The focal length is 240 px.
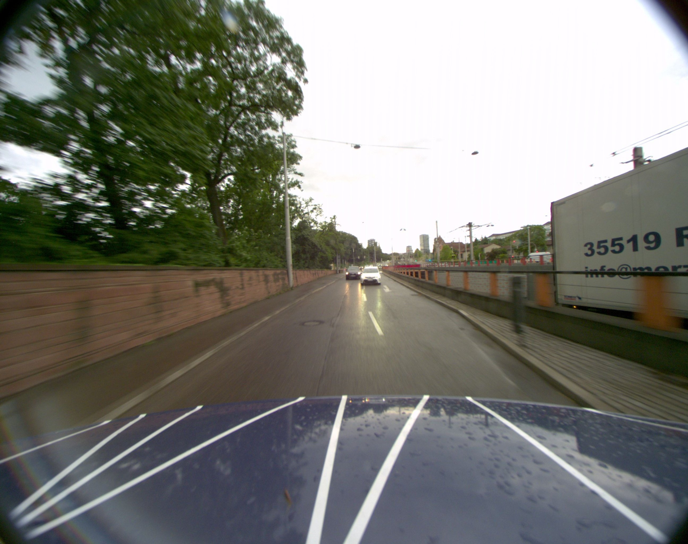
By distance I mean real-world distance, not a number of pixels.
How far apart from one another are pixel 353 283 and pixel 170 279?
18.9m

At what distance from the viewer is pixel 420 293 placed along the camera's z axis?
44.3 feet

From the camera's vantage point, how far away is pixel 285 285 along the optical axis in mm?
16646

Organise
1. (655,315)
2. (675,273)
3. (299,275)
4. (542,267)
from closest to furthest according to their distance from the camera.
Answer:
(655,315), (675,273), (542,267), (299,275)

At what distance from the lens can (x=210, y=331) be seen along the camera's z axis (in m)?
6.52

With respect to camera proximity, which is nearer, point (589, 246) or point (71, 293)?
point (71, 293)

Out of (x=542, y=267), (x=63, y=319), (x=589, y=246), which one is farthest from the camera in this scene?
(x=542, y=267)

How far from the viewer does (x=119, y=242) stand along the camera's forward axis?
296 inches

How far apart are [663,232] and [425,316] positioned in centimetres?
533

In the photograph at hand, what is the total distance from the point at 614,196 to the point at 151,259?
1140cm

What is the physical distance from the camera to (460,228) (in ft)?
131

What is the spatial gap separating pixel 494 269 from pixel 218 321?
25.2 metres

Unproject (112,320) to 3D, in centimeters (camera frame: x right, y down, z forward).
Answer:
(-421, 83, 436)

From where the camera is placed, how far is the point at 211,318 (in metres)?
7.54

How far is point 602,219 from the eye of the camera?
544 cm

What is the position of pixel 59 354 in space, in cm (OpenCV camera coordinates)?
(-413, 115, 348)

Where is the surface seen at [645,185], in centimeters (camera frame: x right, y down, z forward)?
(572, -169, 461)

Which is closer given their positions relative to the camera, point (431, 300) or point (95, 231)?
point (95, 231)

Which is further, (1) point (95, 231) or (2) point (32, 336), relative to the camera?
(1) point (95, 231)

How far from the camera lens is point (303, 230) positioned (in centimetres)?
2850

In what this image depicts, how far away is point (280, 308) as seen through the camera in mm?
10071

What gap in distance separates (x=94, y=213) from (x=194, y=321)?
6556 millimetres

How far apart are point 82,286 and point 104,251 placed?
19.1 feet
